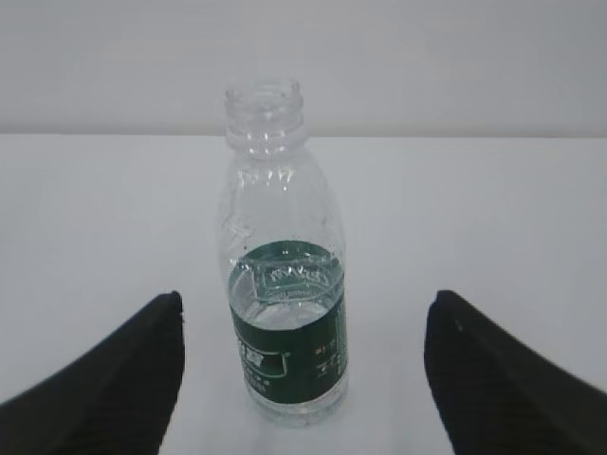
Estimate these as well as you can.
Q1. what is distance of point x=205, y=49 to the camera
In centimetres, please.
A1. 45.8

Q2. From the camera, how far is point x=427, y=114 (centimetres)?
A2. 47.2

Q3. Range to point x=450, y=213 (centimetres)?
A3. 32.3

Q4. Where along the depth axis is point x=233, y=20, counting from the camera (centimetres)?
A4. 43.9

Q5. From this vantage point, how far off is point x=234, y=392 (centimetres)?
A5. 22.0

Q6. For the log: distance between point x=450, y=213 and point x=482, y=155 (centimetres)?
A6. 8.9

